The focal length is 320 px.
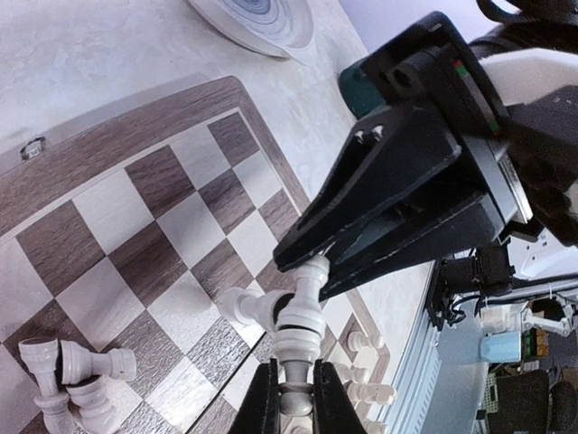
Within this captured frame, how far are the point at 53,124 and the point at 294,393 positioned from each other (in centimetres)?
16.9

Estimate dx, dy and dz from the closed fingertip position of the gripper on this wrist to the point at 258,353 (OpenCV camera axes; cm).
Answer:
(-1.9, 2.7, 7.7)

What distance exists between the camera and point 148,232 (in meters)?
0.141

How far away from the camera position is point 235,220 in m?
0.182

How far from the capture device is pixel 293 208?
0.222 metres

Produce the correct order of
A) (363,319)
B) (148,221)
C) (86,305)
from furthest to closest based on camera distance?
(363,319), (148,221), (86,305)

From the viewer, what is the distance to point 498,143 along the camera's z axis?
9.2 cm

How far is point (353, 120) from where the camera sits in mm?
390

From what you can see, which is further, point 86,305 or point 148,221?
point 148,221

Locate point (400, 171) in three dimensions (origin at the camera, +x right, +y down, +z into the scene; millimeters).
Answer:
(35, -15, 97)

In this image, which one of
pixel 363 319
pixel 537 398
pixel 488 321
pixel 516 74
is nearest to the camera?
pixel 516 74

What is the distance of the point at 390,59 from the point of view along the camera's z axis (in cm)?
10.4

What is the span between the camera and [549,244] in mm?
349

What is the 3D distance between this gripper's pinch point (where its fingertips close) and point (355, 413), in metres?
0.034

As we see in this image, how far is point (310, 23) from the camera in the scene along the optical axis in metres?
0.320

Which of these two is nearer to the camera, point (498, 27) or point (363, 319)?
point (498, 27)

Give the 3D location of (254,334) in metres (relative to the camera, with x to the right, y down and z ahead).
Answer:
(-0.020, 0.066, 0.172)

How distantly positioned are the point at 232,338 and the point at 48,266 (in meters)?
0.100

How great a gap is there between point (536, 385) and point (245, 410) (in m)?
2.007

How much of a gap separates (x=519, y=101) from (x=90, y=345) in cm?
18.6

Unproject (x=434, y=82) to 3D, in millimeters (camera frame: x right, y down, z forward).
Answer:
(45, -42, 86)

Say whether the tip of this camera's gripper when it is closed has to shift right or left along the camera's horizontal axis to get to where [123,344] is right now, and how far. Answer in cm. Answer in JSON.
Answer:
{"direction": "left", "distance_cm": 7.4}

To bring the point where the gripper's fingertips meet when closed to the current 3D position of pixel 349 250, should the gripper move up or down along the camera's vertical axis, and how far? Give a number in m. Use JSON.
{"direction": "up", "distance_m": 0.036}

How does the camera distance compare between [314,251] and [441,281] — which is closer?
[314,251]

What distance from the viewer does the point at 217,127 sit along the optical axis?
18.7cm

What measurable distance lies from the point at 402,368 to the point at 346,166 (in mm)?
320
